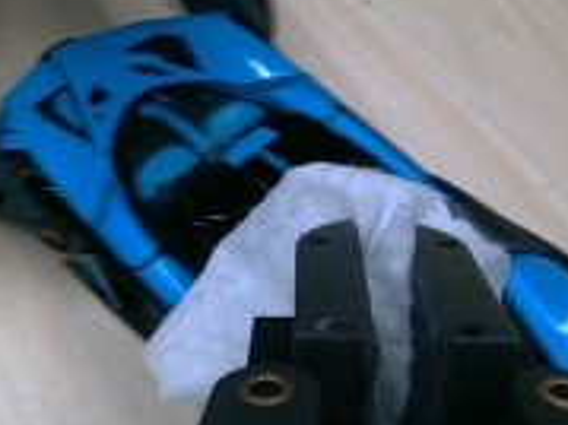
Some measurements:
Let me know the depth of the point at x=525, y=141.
~7.4 inches
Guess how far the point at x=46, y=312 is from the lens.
~5.7 inches
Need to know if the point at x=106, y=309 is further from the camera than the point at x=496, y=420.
yes
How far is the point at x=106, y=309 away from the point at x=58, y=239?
~0.8 inches
